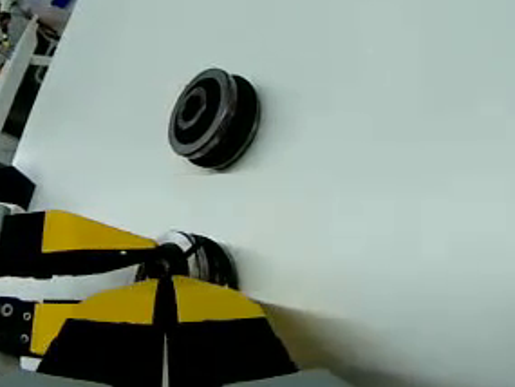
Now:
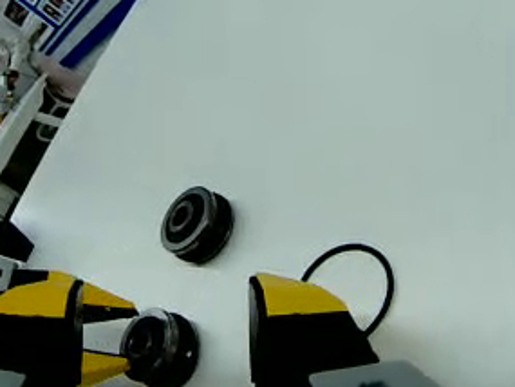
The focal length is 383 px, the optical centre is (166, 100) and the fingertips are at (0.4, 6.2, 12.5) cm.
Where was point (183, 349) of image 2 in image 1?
[216, 278]
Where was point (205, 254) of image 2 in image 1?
[228, 154]
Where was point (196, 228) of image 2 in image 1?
[213, 121]
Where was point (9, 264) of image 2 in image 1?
out of view
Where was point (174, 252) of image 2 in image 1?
[188, 156]
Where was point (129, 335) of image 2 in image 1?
[143, 270]
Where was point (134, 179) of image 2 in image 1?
[134, 86]
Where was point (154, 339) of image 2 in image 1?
[175, 270]
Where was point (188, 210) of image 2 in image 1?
[201, 99]
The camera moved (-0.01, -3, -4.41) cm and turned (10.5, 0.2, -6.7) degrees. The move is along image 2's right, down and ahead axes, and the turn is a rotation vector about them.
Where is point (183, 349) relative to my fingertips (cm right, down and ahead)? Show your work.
Match in image 1: (216, 278)
Lens distortion: too large to triangulate
Estimated depth ≈ 15.1 cm
Right of the camera ≈ 0.8 cm
Down from the camera ≈ 11.6 cm
From the fingertips = (right, down, depth) - fingertips = (0.8, 11.6, 15.1) - (0.4, 6.2, 12.5) = (0.4, 5.4, 2.6) cm
If I closed now, would that point be between the fingertips? no
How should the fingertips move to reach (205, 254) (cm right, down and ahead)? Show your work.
Match in image 1: (228, 154)
Lens distortion: too large to triangulate
Estimated depth ≈ 19.3 cm
Right of the camera ≈ 2.1 cm
Down from the camera ≈ 8.2 cm
From the fingertips = (right, down, depth) - fingertips = (2.1, 8.2, 19.3) - (0.4, 6.2, 12.5) = (1.7, 2.0, 6.8) cm
If I closed now, would that point be between the fingertips? no
